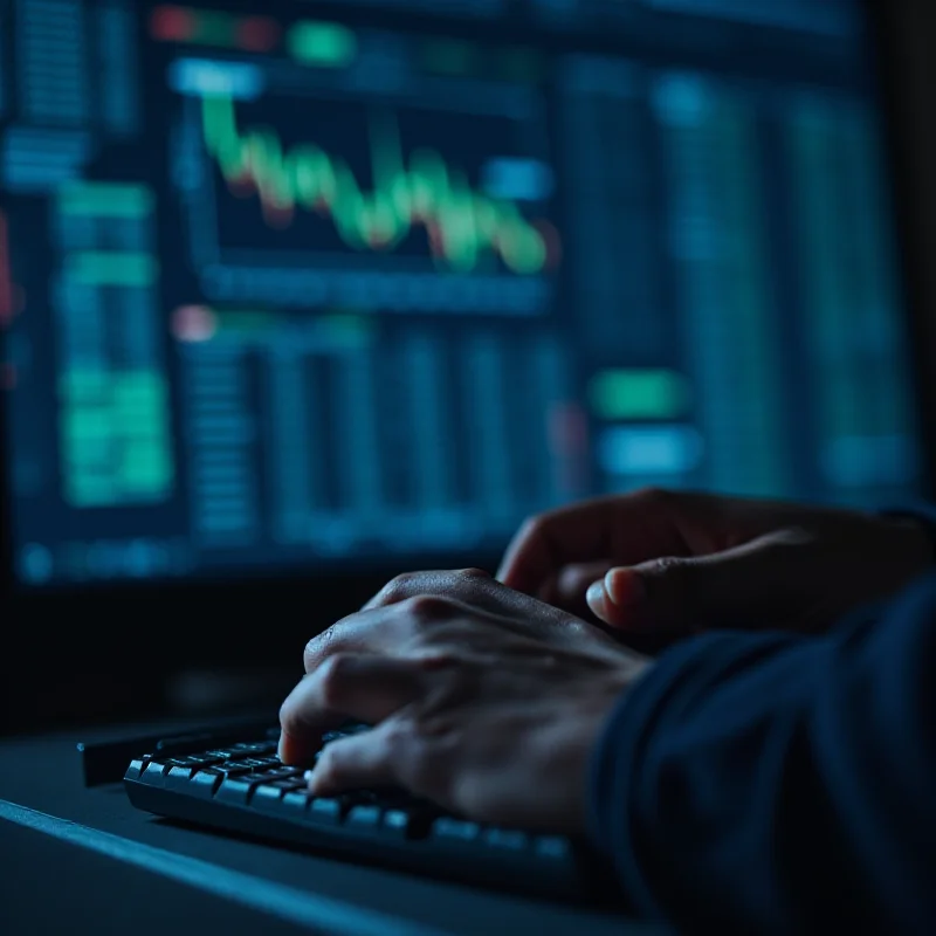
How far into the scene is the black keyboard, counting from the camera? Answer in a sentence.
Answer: The black keyboard is at a depth of 0.739 meters.
